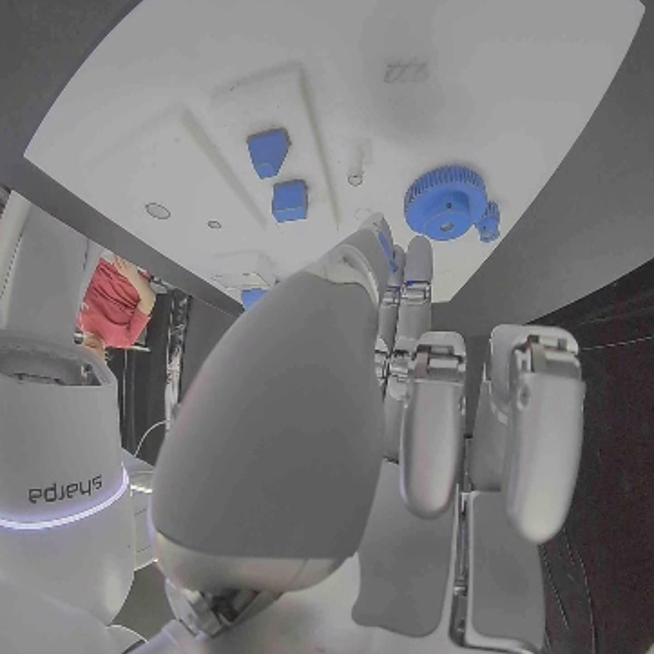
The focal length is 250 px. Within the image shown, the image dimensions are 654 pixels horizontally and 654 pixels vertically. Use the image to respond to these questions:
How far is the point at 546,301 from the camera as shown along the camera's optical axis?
0.36m

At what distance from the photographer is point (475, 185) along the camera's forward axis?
13.4 cm

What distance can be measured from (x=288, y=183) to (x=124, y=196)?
0.464ft

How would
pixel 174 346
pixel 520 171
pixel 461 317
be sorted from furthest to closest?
pixel 174 346 > pixel 461 317 > pixel 520 171

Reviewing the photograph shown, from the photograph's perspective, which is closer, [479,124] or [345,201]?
[479,124]

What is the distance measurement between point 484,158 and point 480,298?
0.30 meters

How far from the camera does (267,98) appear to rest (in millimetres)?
99

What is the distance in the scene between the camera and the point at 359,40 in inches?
2.94

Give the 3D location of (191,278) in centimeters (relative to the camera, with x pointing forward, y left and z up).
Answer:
(32.1, 19.5, 5.5)

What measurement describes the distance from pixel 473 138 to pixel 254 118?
12.3cm

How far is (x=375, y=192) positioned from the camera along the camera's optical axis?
0.536 ft

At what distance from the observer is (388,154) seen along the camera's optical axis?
13.1cm

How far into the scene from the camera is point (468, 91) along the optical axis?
0.09 meters

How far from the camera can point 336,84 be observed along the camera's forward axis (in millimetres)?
93

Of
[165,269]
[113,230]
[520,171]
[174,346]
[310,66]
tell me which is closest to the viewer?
[310,66]

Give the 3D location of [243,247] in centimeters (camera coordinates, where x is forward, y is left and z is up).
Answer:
(23.6, 8.4, 6.4)

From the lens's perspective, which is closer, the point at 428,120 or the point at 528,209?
the point at 428,120

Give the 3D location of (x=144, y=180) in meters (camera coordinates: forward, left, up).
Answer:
(0.138, 0.134, 0.084)

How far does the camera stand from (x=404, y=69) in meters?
0.08

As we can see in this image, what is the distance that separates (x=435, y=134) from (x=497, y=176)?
59 mm

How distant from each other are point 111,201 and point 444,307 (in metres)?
0.49

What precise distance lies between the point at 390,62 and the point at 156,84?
113mm
